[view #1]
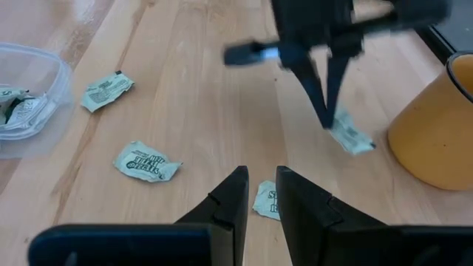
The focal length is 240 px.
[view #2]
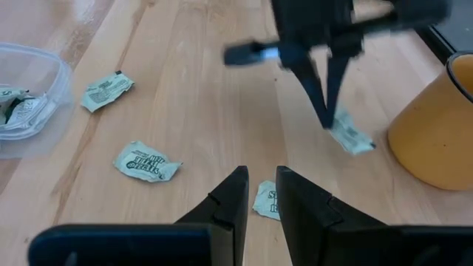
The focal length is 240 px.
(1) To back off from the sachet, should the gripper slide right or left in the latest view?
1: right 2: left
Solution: 2
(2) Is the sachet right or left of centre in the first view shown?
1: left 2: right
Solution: 2
